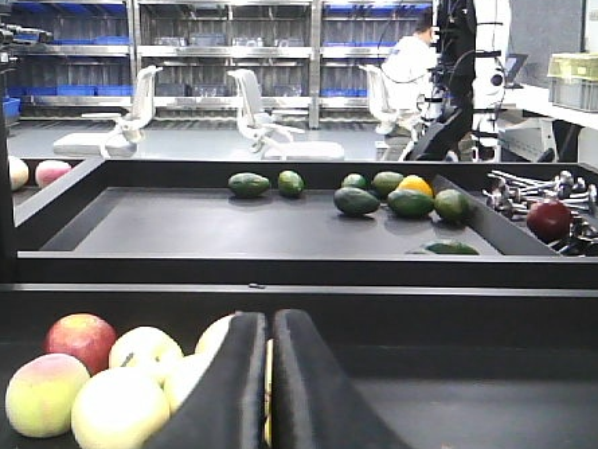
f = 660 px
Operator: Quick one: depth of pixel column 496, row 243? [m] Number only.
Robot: 1.198
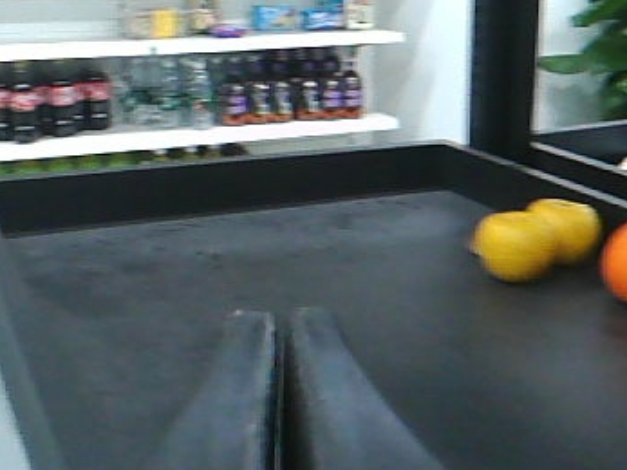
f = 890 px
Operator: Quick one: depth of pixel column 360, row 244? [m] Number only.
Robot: 1.088
